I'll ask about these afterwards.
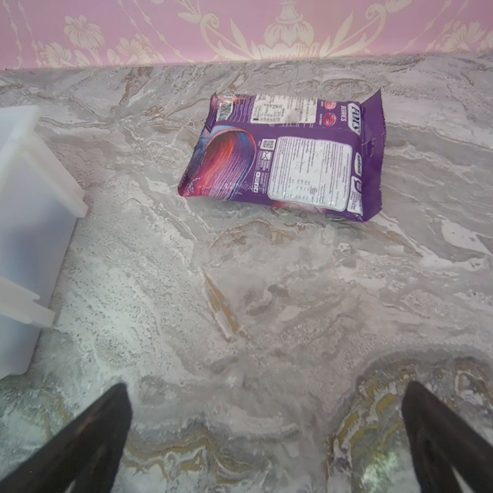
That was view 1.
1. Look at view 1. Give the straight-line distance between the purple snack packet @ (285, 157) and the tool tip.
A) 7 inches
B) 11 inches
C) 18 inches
A
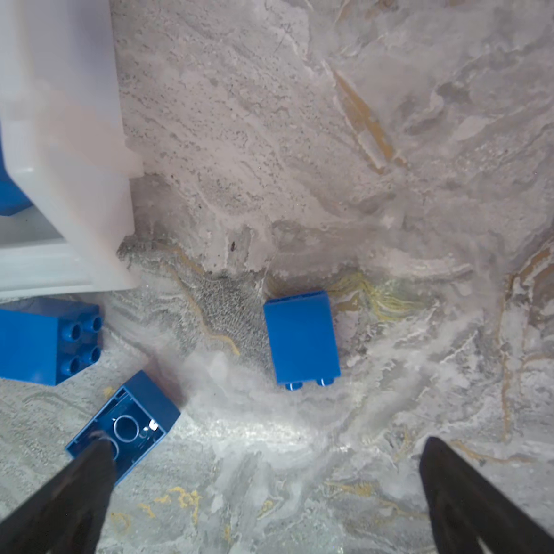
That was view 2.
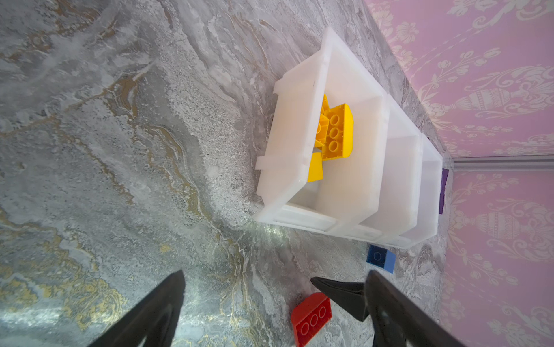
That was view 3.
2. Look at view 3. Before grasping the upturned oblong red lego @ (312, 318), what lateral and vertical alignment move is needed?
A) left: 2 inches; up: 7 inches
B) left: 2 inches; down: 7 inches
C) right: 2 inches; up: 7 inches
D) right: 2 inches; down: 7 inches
D
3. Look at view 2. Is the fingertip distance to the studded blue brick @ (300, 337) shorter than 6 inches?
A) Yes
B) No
A
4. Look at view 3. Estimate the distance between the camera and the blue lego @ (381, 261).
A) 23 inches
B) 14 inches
B
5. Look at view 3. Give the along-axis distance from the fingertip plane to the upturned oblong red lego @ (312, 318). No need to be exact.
3 inches
